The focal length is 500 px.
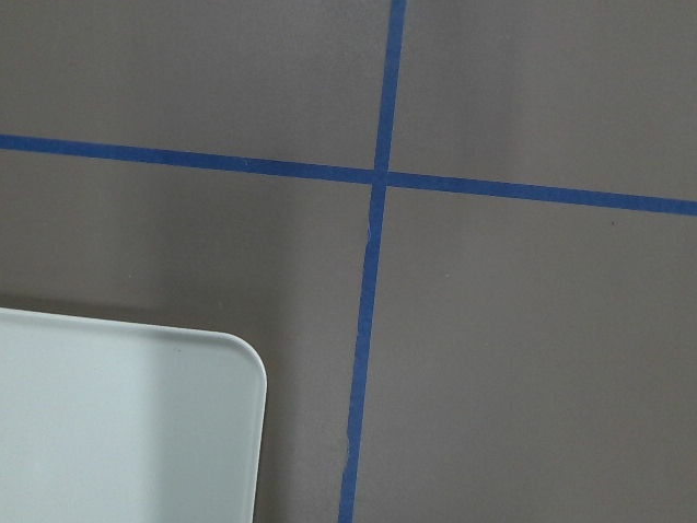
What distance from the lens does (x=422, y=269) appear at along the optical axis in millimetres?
353

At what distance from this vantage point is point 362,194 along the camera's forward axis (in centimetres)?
35.1

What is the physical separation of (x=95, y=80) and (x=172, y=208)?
0.102 meters

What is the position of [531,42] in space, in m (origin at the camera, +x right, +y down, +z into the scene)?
(0.126, -0.152, 0.347)

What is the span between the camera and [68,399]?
35.1 cm

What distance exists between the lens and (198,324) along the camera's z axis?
1.160ft

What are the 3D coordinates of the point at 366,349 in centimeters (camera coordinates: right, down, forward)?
(1.2, 6.2, 35.5)

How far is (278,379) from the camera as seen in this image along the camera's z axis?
35.6 centimetres

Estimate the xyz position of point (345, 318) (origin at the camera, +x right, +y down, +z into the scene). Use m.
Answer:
(-0.002, 0.040, 0.354)

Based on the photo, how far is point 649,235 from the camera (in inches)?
13.92

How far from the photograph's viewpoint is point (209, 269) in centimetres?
35.2

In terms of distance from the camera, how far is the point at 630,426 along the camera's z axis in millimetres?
359

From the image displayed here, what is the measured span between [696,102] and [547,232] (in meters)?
0.138

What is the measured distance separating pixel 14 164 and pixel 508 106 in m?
0.344

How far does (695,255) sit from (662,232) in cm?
2.9

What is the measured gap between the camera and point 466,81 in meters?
0.348

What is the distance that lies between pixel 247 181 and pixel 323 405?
0.544 ft

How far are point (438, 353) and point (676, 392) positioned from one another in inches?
6.80
